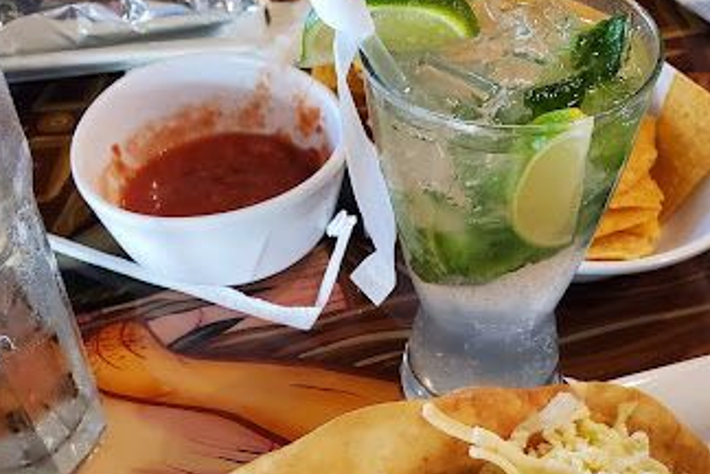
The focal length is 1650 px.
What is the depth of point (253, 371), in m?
0.585
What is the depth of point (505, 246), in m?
0.509
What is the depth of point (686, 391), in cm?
54.3
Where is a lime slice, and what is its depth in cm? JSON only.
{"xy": [399, 16], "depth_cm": 50.6}
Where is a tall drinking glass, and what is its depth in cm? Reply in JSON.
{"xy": [505, 170], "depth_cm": 48.4}
